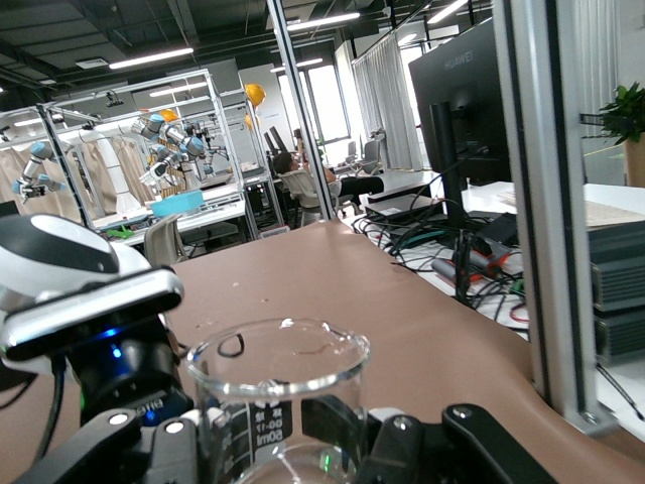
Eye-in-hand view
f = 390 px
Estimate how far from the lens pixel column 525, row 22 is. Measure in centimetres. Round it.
28cm.
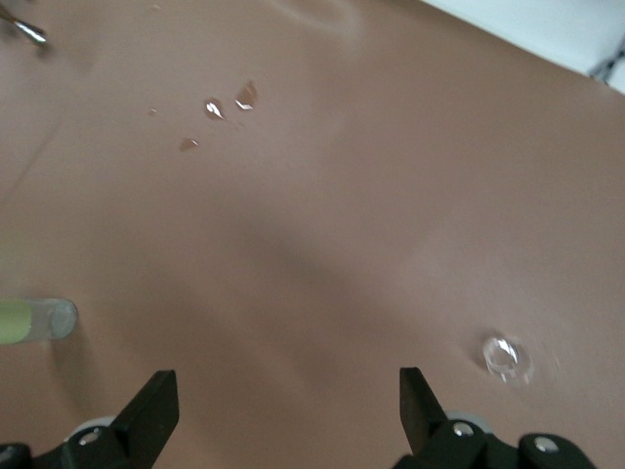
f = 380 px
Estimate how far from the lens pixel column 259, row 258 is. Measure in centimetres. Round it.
59cm.
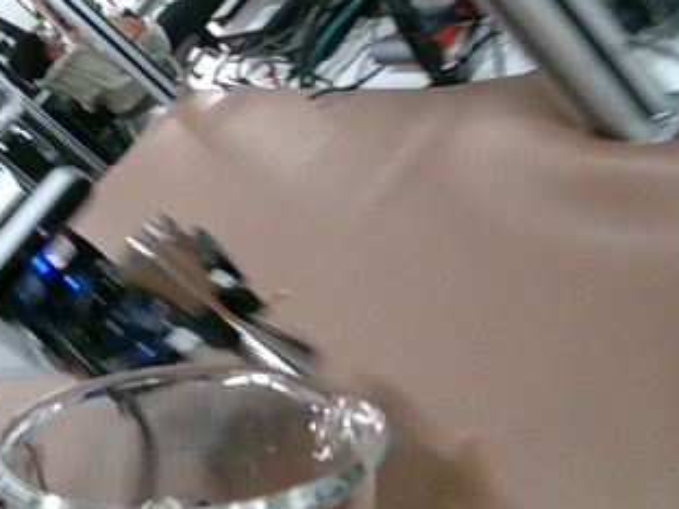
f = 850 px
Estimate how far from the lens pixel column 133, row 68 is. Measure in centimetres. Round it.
150cm.
